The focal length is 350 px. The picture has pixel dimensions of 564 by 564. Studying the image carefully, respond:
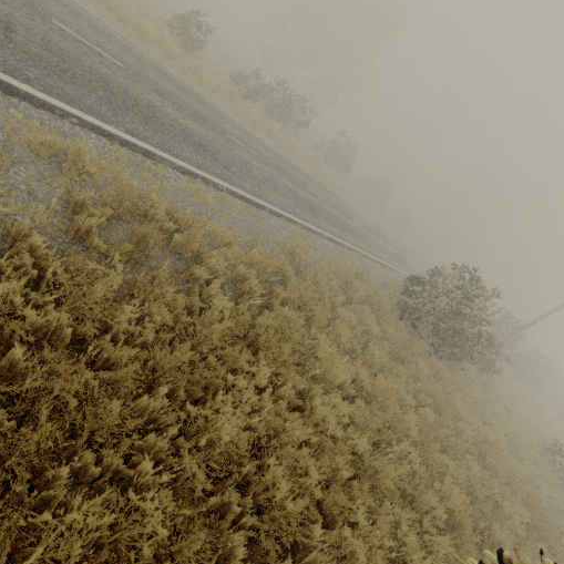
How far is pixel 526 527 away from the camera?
9420 mm

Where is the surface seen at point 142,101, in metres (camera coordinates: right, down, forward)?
(-3.53, -4.58, 8.69)

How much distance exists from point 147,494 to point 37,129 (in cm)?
550

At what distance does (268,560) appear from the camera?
3705mm

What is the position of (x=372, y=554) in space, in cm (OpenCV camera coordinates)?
(108, 321, 441)

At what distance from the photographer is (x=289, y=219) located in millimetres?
12061

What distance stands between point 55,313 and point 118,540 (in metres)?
2.13

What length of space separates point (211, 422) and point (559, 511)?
14.9 meters

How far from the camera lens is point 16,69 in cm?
570

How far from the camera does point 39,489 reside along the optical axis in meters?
2.93

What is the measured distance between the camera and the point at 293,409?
6046 mm

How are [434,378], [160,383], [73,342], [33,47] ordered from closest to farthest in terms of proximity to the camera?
[73,342] < [160,383] < [33,47] < [434,378]

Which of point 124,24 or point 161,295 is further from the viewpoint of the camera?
point 124,24

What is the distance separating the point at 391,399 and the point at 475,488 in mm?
2917

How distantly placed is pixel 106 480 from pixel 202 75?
1780 cm

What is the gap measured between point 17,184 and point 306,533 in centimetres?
540

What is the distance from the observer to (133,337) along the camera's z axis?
172 inches

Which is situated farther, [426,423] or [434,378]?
[434,378]

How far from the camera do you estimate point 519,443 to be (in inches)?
606

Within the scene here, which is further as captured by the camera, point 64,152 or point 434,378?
point 434,378

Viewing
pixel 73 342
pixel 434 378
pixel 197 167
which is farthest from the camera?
pixel 434 378

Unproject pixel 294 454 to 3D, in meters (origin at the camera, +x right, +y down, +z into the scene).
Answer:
(0.15, 2.09, 4.46)
